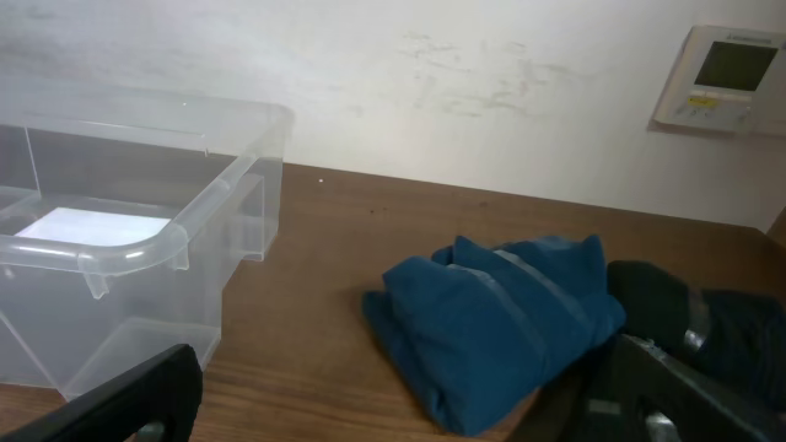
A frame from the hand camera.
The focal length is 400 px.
What depth does the camera see the black garment near (741, 355) at? A rough figure will do. Tell me briefly.
Answer: Estimated at 322 mm.
For the black garment near (741, 355), what's the left/right correction for the gripper? A rough figure will do. Tell me briefly.
Answer: Approximately 285 mm right.
